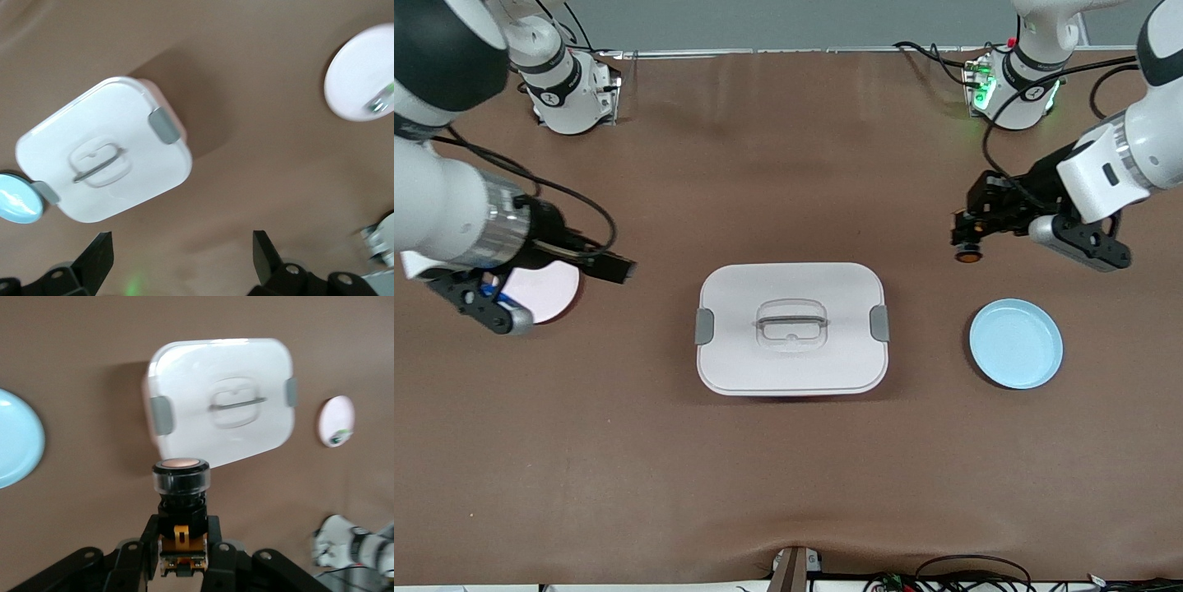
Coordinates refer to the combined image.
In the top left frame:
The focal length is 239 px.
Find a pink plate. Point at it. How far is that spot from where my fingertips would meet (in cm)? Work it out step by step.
Where the fingertips would meet: pixel (182, 235), depth ≈ 16.4 cm
Pink plate: pixel (360, 74), depth ≈ 49.5 cm
Forward = object depth - fingertip depth = 49.5 - 16.4 = 33.1 cm
Right of the fingertips ≈ 35.1 cm
Down from the fingertips ≈ -21.6 cm
Total distance = sqrt(forward^2 + right^2 + down^2) = sqrt(33.1^2 + 35.1^2 + (-21.6)^2) = 52.9 cm
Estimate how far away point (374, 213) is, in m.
0.65
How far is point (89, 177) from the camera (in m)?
0.49
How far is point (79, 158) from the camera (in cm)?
47.2
